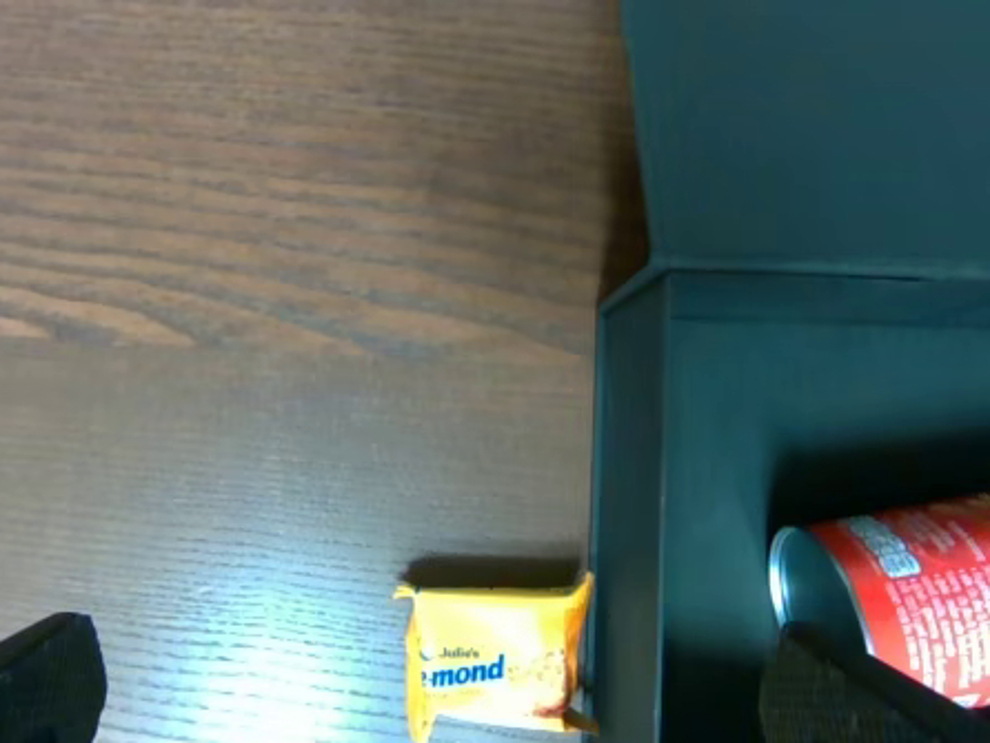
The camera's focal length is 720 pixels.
Operator: How much reach is still needed along the approach axis to get level with the red can?
Robot: 9.9cm
Operator: How much left-right adjustment before the fingers are lined up with the yellow packet?
Robot: right by 2.5cm
Operator: Give the horizontal offset in the image from the fingertips to the red can.
Robot: right by 16.7cm
Operator: How far away along the pointing direction is the yellow packet from the gripper fingertips?
Robot: 12.7cm
